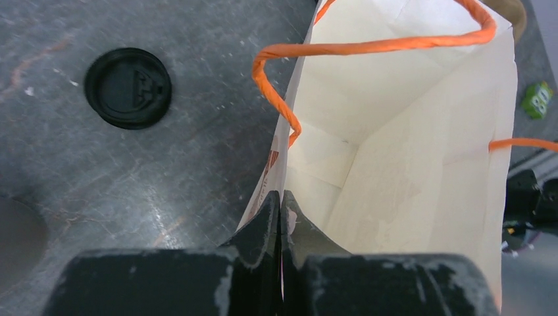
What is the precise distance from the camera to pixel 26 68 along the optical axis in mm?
341

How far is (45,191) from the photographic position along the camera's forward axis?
341mm

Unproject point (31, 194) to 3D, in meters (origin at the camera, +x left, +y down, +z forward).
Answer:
(0.301, 0.043, 0.337)

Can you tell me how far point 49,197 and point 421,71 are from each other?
17.10 inches

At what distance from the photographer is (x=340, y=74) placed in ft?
0.933

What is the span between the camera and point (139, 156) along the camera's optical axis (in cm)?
37.3

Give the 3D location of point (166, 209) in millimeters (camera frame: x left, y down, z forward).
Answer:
(157, 67, 380)

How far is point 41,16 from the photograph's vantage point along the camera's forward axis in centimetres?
34.7

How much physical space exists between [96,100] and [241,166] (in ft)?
0.637

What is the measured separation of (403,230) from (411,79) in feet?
0.443

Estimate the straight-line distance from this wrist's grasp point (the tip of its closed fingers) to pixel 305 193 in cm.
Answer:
23.0

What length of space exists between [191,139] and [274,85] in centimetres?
14.5

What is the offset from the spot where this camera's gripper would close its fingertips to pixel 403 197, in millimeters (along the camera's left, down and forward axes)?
(-105, 14, 95)

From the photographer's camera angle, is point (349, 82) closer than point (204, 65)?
Yes

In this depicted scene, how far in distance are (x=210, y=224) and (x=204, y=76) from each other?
0.684ft

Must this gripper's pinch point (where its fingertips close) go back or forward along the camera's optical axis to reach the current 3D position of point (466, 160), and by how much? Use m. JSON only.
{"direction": "forward", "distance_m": 0.044}

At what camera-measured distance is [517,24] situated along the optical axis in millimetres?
476

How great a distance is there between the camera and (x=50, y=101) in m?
0.346

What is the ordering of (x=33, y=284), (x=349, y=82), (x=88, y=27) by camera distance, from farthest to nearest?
(x=88, y=27)
(x=33, y=284)
(x=349, y=82)

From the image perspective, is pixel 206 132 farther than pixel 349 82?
Yes

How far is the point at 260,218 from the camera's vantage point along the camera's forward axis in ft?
0.330

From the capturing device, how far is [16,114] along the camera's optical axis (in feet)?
1.103

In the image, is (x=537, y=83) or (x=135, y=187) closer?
(x=135, y=187)

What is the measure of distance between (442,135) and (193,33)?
346mm

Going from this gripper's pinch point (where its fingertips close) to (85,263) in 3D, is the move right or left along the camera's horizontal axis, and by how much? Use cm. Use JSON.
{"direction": "left", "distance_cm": 2.1}

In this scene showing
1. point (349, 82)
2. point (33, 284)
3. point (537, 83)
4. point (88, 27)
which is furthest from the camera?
point (537, 83)

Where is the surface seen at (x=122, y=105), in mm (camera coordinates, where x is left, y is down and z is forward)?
(190, -63, 334)
